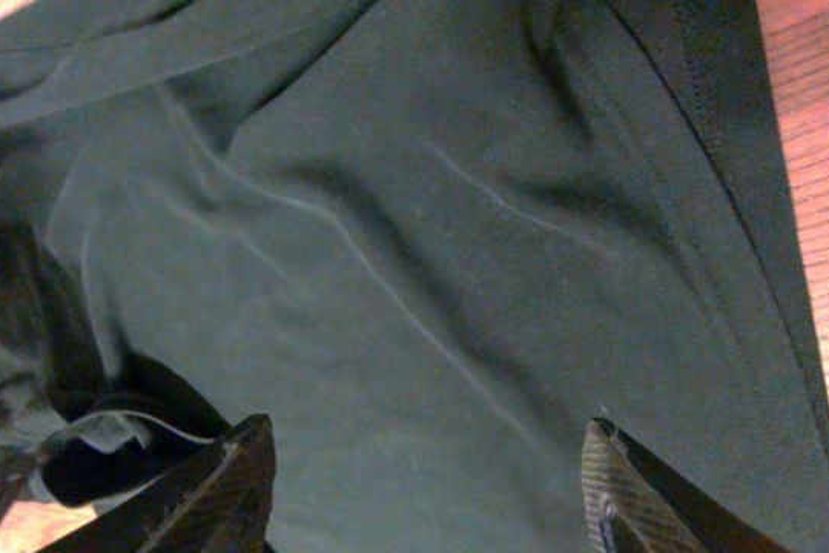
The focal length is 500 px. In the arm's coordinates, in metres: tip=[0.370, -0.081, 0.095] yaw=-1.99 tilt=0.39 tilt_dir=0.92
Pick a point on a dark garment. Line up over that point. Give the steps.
Dark garment: pixel (415, 214)
Spot straight below the gripper: (536, 278)
Offset right in the picture ≈ -0.050 m
Offset up in the picture ≈ 0.019 m
Picture right, in the arm's axes = (cos(yaw), sin(yaw)) = (cos(-1.99), sin(-1.99)) = (-0.407, -0.913)
Picture up, in the arm's axes = (-sin(yaw), cos(yaw)) = (0.913, -0.407)
Move = offset right × picture right + offset up × picture up = -0.050 × (-0.407, -0.913) + 0.019 × (0.913, -0.407) = (0.038, 0.038) m
Goal = tip + move = (0.370, -0.081) + (0.038, 0.038) = (0.408, -0.043) m
Length of the move = √(0.038² + 0.038²) = 0.054 m
Lined up already (within 0.02 m)? 0.054 ≥ 0.02, so no
